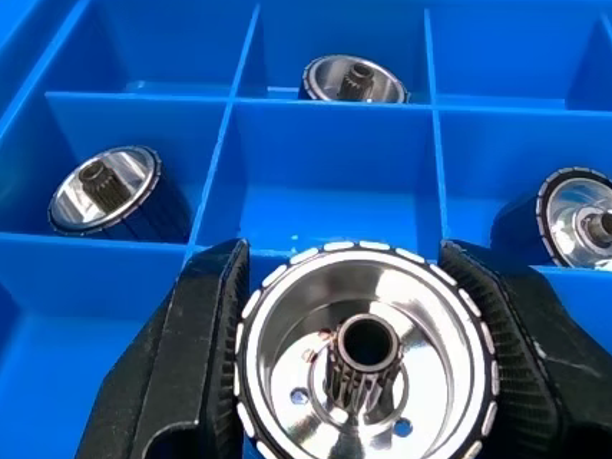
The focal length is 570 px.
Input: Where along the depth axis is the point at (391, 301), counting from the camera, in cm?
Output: 8.6 centimeters
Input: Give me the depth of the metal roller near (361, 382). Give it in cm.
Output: 7.4 centimeters
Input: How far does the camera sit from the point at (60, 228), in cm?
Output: 13.9 centimeters
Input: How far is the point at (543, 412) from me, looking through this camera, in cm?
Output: 6.5 centimeters
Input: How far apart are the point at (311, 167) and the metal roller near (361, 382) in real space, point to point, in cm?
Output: 10.1 centimeters
